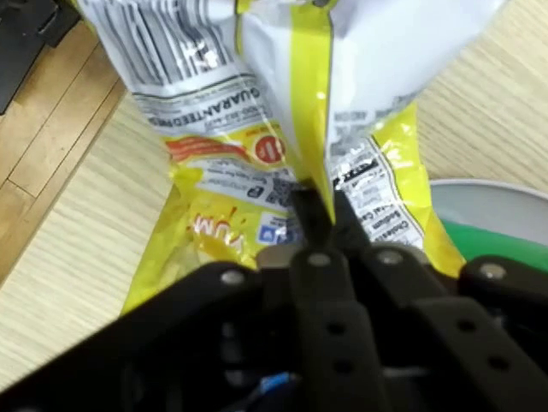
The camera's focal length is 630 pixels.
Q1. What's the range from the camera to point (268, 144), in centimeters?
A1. 16.4 centimeters.

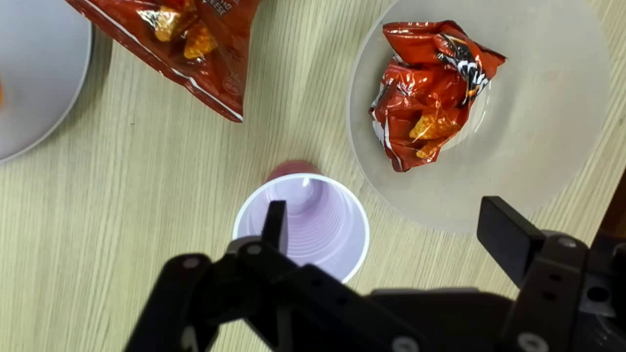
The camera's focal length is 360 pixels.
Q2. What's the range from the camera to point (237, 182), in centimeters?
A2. 35.1 centimeters.

